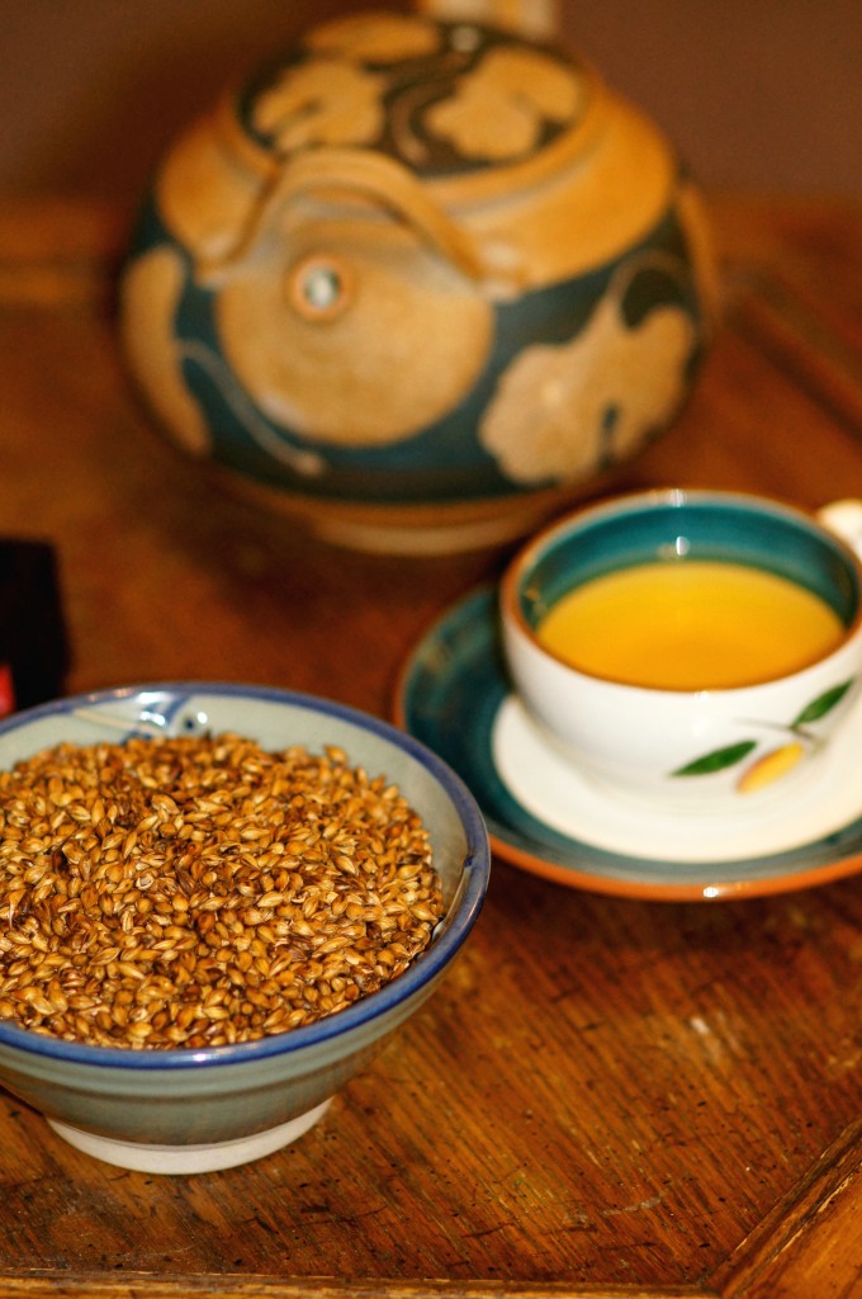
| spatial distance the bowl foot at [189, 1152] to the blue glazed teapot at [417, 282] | 24 centimetres |
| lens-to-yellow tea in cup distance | 60 centimetres |
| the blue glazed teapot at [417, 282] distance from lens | 61 centimetres |
